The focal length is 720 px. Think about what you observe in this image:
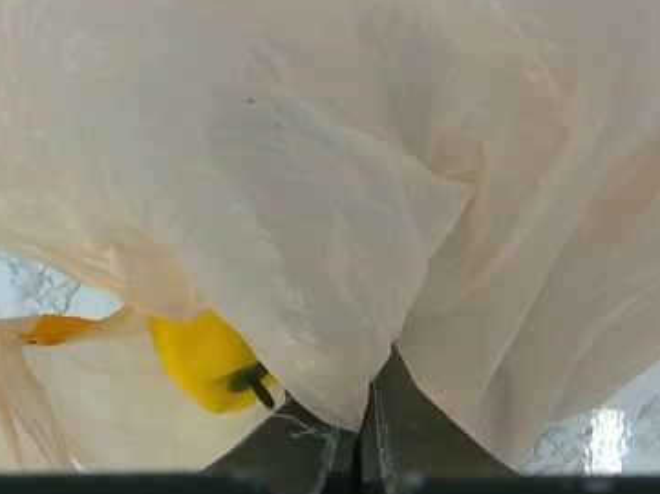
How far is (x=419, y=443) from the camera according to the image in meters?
0.086

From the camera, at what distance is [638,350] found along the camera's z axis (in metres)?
0.323

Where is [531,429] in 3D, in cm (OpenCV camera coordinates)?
(9.3, 8.4, 32.4)

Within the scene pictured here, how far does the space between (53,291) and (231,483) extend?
1.349 ft

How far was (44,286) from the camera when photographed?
419 millimetres

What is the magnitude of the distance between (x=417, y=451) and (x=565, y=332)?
0.248m

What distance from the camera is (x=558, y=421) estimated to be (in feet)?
1.101

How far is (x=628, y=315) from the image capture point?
31.8cm

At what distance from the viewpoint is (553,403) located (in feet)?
1.059

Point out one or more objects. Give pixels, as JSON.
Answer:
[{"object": "plastic bag", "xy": [337, 77]}]

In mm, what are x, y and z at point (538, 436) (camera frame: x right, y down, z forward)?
(97, 88, 328)

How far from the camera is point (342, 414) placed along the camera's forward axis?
3.84 inches

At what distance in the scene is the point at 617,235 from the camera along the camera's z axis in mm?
309
